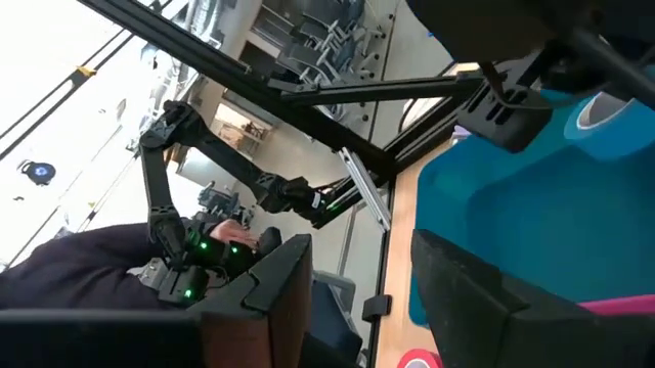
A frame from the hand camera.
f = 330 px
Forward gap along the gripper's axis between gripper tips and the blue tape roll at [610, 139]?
Approx. 16.5 centimetres

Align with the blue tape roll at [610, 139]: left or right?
Right

